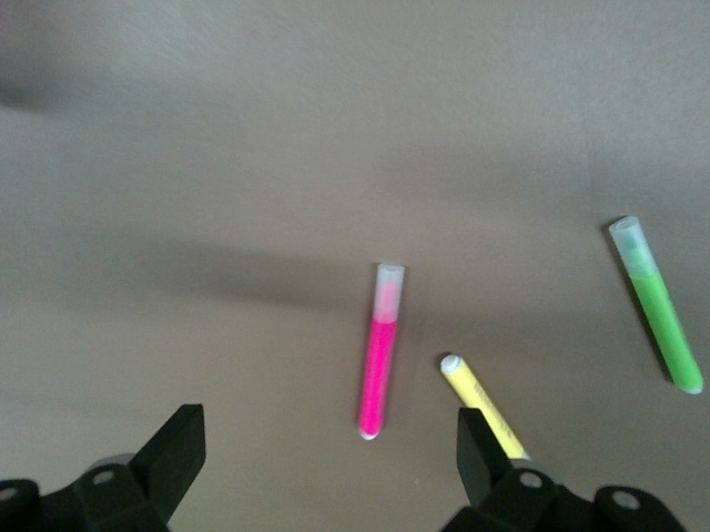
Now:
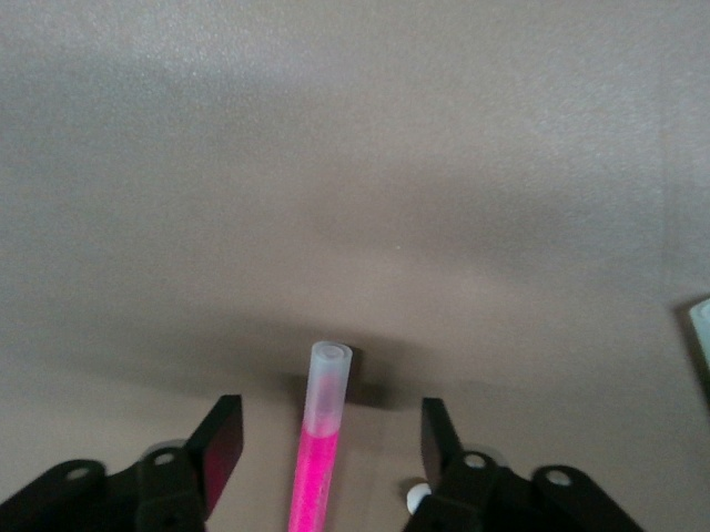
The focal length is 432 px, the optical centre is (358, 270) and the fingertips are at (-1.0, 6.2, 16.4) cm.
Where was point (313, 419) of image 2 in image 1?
[380, 312]
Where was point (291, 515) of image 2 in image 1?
[365, 379]
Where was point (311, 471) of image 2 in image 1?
[379, 347]
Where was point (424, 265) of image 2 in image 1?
[446, 210]
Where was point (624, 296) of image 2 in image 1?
[569, 221]
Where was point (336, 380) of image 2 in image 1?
[394, 286]
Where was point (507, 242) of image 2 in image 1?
[496, 192]
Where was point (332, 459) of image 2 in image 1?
[393, 338]
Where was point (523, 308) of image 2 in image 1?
[508, 233]
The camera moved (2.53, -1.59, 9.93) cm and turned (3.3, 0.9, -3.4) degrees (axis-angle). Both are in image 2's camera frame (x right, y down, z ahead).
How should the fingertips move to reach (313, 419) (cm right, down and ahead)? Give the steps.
In image 1: (380, 312)
Lens distortion: small
With the camera's turn undone = (380, 312) rotated by (-3.3, -0.9, 3.4) degrees = (370, 338)
Parallax in y = 338 - 419 = -81 px
Pixels from centre = 338 - 270 = 68 px
Depth = (focal length * move down - pixels from centre * move ahead) / parallax = (432 * (-1.59) - 68 * 9.93) / (-81) = (-686.88 - 675.24) / (-81) = -1362.12 / (-81) = 16.8 cm
Right of the camera = (x - centre x) * depth / focal length = (313 - 358) * 16.8 / 432 = -1.8 cm
Down from the camera = (y - centre y) * depth / focal length = (419 - 270) * 16.8 / 432 = 5.8 cm
From the fingertips = (right, down, depth) - fingertips = (-1.8, 5.8, 16.8) - (-1.0, 6.2, 16.4) = (-0.8, -0.4, 0.4) cm
Would the fingertips close on that exact spot? yes
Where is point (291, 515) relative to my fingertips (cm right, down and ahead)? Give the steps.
In image 1: (365, 379)
Lens distortion: small
With the camera's turn undone = (365, 379) rotated by (-3.3, -0.9, 3.4) degrees = (351, 406)
Parallax in y = 406 - 515 = -109 px
Pixels from centre = 406 - 270 = 136 px
Depth = (focal length * move down - pixels from centre * move ahead) / parallax = (432 * (-1.59) - 136 * 9.93) / (-109) = (-686.88 - 1350.48) / (-109) = -2037.36 / (-109) = 18.7 cm
Right of the camera = (x - centre x) * depth / focal length = (291 - 358) * 18.7 / 432 = -2.9 cm
Down from the camera = (y - centre y) * depth / focal length = (515 - 270) * 18.7 / 432 = 10.6 cm
From the fingertips = (right, down, depth) - fingertips = (-2.9, 10.6, 18.7) - (-1.0, 6.2, 16.4) = (-1.9, 4.4, 2.3) cm
Would the fingertips close on that exact spot? no
